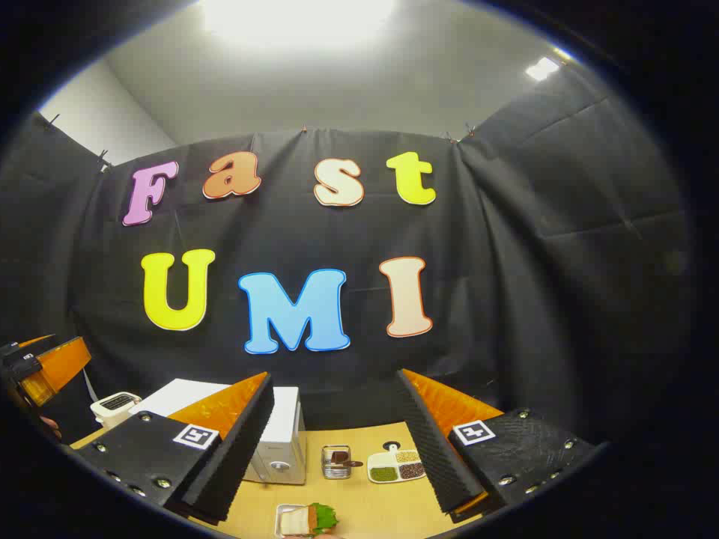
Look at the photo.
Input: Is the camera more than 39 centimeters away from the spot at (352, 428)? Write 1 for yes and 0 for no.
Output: 1
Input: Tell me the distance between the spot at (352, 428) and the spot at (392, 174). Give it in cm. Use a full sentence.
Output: The vector from the spot at (352, 428) to the spot at (392, 174) has a length of 113.3 centimeters.
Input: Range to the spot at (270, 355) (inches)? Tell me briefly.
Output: The spot at (270, 355) is at a depth of 27.8 inches.
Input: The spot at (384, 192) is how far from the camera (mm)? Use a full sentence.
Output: The z-distance from the camera to the spot at (384, 192) is 888 millimeters.
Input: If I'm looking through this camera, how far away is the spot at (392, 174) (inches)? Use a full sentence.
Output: The range from the camera to the spot at (392, 174) is 35.8 inches.
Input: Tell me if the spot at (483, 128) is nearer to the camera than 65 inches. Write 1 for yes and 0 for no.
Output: 1
